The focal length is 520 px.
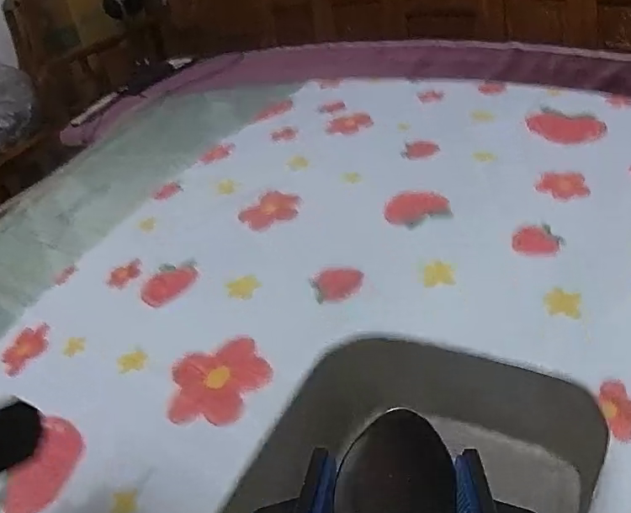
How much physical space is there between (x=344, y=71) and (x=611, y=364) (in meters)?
1.02

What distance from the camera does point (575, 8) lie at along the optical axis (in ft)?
3.20

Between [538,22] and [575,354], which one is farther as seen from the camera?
[538,22]

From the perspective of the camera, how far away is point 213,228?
0.45 meters

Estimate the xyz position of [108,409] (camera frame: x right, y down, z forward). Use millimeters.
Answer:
(-137, 93, 307)

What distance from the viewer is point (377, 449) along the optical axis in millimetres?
121

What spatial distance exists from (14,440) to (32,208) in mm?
660

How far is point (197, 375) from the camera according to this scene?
310mm

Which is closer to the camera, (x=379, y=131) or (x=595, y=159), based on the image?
(x=595, y=159)

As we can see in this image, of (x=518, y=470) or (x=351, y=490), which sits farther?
(x=518, y=470)

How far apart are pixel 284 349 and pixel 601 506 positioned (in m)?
0.20

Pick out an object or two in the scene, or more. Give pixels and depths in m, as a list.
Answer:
- dark metal spoon [394,496]: 0.111 m

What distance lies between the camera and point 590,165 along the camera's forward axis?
0.39m

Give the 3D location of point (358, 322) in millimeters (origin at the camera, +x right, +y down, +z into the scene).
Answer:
(26, 39, 308)

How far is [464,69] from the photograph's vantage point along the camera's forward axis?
3.178 feet

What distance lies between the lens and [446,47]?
3.701 ft

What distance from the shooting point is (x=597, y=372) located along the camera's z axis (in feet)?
0.76

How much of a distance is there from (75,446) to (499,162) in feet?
1.28
